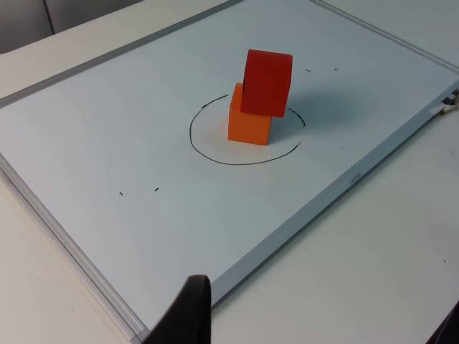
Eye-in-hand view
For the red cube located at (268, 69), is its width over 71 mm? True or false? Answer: False
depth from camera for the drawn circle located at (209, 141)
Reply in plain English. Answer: The camera's distance to the drawn circle located at (209, 141) comes out to 536 mm.
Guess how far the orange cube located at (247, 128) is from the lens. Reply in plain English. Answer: Relative to the camera, the orange cube located at (247, 128) sits at a depth of 521 mm.
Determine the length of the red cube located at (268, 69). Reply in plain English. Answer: The longest side of the red cube located at (268, 69) is approximately 69 mm.
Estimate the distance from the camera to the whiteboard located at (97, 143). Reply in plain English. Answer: The distance between the lens and the whiteboard located at (97, 143) is 531 mm.
